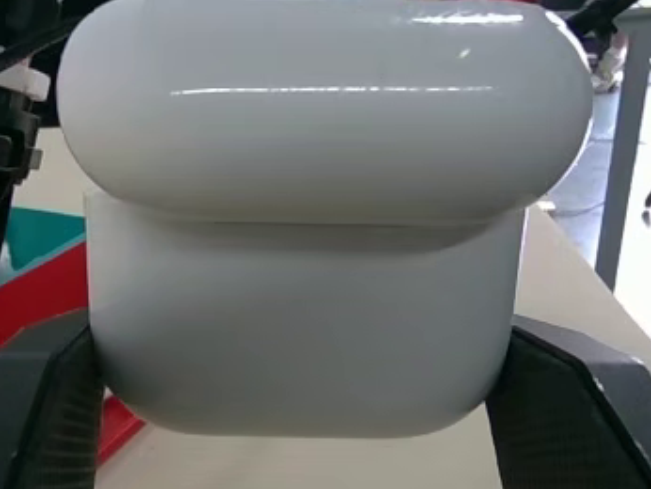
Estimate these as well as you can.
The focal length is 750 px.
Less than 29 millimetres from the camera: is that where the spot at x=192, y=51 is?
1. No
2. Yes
1. No
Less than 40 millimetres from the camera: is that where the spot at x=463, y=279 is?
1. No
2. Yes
1. No
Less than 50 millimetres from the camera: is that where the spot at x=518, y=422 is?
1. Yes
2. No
2. No
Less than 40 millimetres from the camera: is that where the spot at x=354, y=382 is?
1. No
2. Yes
1. No
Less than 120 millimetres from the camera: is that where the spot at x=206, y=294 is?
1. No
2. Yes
2. Yes
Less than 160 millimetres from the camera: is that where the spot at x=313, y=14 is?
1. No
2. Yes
2. Yes
